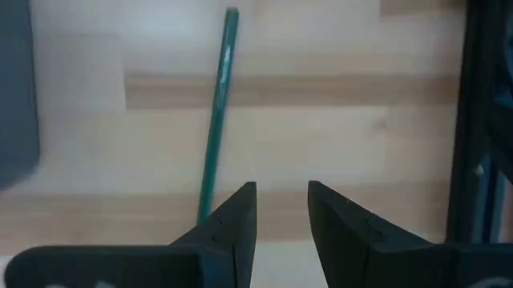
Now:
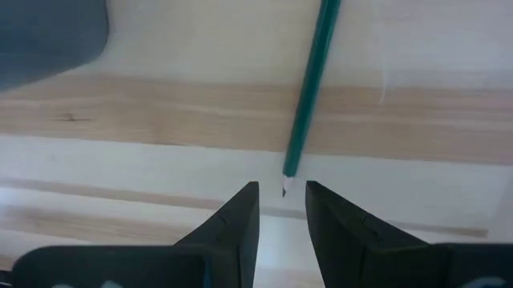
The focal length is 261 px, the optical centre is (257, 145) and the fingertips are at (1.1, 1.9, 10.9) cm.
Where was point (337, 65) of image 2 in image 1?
[223, 178]
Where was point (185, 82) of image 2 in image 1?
[106, 195]
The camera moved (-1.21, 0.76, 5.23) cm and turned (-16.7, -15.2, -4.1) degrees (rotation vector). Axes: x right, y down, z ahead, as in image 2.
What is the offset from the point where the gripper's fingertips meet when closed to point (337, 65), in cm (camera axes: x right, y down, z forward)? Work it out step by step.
In image 1: (223, 178)
Lens distortion: small
Without the rotation = (223, 178) rotated by (16.7, 15.2, 4.1) degrees = (294, 101)
Parallax in x = 294 − 337 = -43 px
Pixels from centre = 294 − 257 = 37 px
Depth = (focal length × move right − pixels from centre × move ahead) ÷ parallax = (261 × (-1.21) − 37 × 5.23) ÷ (-43) = (-315.81 − 193.51) ÷ (-43) = -509.32 ÷ (-43) = 11.8 cm
Right of the camera = (x − centre x) × depth ÷ focal length = (337 − 257) × 11.8 ÷ 261 = 3.6 cm
Down from the camera = (y − centre y) × depth ÷ focal length = (65 − 145) × 11.8 ÷ 261 = -3.6 cm
From the fingertips = (right, down, depth) − fingertips = (3.6, -3.6, 11.8) − (1.1, 1.9, 10.9) = (2.5, -5.5, 0.9) cm
Would the fingertips close on that exact spot? no
